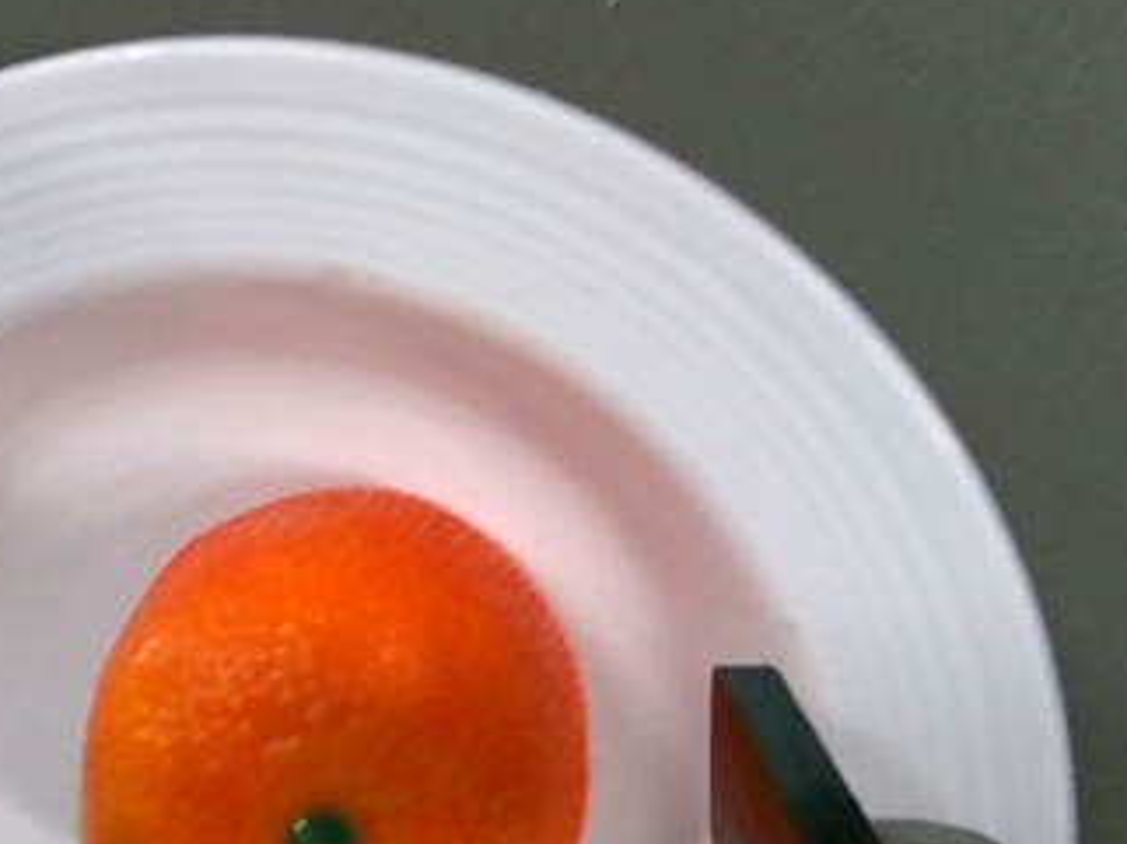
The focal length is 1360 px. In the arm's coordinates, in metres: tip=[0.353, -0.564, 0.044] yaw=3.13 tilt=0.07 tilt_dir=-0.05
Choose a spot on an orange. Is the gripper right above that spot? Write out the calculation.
Orange: at (337, 737)
Where the gripper would land: (321, 759)
Gap right in the image ≈ 0.003 m
Gap up in the image ≈ 0.007 m
Image right, in the arm's axes = (cos(yaw), sin(yaw)) = (cos(3.13), sin(3.13)) = (-1.000, 0.012)
Image up, in the arm's axes = (-sin(yaw), cos(yaw)) = (-0.012, -1.000)
Move = gap right × image right + gap up × image up = 0.003 × (-1.000, 0.012) + 0.007 × (-0.012, -1.000) = (-0.003, -0.007) m
Target = tip + move = (0.353, -0.564) + (-0.003, -0.007) = (0.350, -0.571) m
Length of the move = √((-0.003)² + (-0.007)²) = 0.008 m
Lined up (within 0.02 m)? 0.008 < 0.02, so yes
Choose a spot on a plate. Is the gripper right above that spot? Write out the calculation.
Plate: at (89, 302)
Where the gripper would land: (321, 759)
Gap right in the image ≈ -0.037 m
Gap up in the image ≈ 0.053 m
Image right, in the arm's axes = (cos(yaw), sin(yaw)) = (cos(3.13), sin(3.13)) = (-1.000, 0.012)
Image up, in the arm's axes = (-sin(yaw), cos(yaw)) = (-0.012, -1.000)
Move = gap right × image right + gap up × image up = -0.037 × (-1.000, 0.012) + 0.053 × (-0.012, -1.000) = (0.036, -0.053) m
Target = tip + move = (0.353, -0.564) + (0.036, -0.053) = (0.389, -0.617) m
Length of the move = √(0.036² + (-0.053)²) = 0.064 m
Lined up (within 0.02 m)? 0.064 ≥ 0.02, so no
